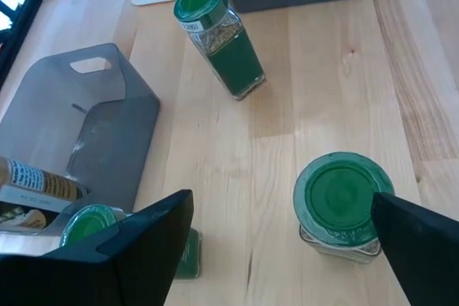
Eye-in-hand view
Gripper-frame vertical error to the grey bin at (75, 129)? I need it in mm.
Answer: down: 35
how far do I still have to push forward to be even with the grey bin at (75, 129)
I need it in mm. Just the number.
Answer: 254
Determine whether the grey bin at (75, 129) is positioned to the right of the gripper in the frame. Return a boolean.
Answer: False
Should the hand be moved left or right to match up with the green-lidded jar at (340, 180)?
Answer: right
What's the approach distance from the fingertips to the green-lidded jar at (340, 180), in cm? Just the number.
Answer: 1.9
